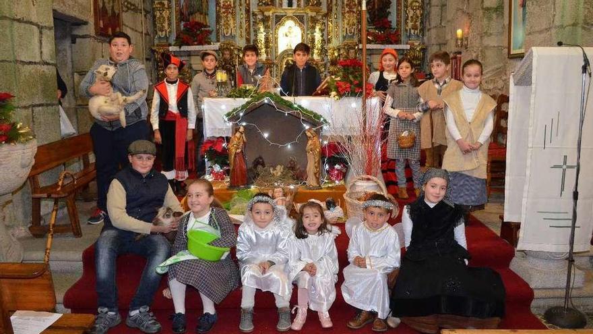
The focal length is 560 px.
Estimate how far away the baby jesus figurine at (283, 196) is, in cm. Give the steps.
Endpoints: (268, 193), (294, 193)
Real size ≈ 22.5 cm
Apparent size = 294 - 268 = 26 px
Distance = focal length × real size / apparent size = 560 × 22.5 / 26 = 484.6 cm
